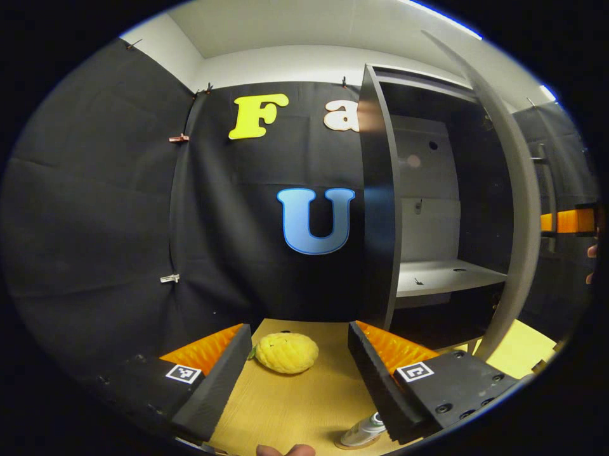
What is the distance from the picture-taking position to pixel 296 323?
0.799 m

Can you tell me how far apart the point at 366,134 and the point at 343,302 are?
74.8cm

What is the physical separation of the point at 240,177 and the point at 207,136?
33.4cm

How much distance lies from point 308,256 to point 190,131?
93.6 cm

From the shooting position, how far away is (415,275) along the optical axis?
0.467 metres

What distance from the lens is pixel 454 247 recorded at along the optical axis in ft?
1.988

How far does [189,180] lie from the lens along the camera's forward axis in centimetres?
81.8

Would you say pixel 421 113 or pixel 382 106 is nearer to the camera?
pixel 382 106

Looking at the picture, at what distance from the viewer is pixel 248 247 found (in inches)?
32.16

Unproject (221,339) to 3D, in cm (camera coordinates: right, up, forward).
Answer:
(-5.6, -8.7, 11.1)

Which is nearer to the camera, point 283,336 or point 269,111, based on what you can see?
point 283,336

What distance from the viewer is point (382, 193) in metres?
0.429

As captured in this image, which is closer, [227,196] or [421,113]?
[421,113]

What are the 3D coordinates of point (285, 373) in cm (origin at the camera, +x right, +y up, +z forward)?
(-5.1, -49.2, 45.1)

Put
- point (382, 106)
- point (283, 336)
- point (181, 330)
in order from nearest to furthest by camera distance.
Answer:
point (382, 106) → point (283, 336) → point (181, 330)

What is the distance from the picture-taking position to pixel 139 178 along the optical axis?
567mm

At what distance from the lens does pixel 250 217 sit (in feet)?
2.681

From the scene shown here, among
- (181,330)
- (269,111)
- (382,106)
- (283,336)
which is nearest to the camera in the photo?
(382,106)

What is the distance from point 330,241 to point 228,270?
460mm

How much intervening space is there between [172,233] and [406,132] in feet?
3.524

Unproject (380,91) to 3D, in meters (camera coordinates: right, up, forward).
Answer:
(0.179, 0.357, 0.340)

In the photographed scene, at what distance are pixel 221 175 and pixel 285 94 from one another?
23.86 inches

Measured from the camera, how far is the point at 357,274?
0.816 meters
